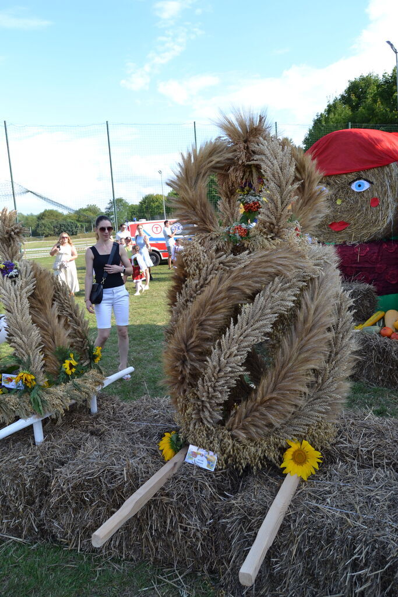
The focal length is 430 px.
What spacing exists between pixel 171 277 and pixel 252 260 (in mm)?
497

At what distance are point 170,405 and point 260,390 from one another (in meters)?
1.19

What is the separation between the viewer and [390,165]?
4.81m

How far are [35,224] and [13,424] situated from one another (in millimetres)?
12274

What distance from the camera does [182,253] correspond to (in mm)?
2355

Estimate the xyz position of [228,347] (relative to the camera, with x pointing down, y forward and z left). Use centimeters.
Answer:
(23, 204, -14)

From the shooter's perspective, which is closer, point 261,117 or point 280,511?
point 280,511

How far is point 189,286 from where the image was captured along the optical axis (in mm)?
2283

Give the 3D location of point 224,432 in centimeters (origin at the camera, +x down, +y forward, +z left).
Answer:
(64, 206, -12)

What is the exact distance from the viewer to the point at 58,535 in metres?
2.32

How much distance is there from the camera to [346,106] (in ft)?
83.5

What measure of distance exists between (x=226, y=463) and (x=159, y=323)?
5.40 meters

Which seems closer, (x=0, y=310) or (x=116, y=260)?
(x=116, y=260)

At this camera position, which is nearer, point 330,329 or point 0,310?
point 330,329

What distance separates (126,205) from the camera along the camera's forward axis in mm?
15438

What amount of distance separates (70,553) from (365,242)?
14.5ft

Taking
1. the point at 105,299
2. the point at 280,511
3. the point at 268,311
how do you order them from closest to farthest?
the point at 280,511, the point at 268,311, the point at 105,299

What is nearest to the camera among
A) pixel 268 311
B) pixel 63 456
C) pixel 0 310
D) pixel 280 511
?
pixel 280 511

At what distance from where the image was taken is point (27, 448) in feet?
8.80

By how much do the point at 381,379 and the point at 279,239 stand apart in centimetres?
268

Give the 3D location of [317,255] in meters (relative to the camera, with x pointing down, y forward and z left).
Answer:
(-0.24, 2.35, -0.65)

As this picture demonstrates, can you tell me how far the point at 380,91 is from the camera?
2297 cm

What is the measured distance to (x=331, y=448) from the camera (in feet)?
7.55
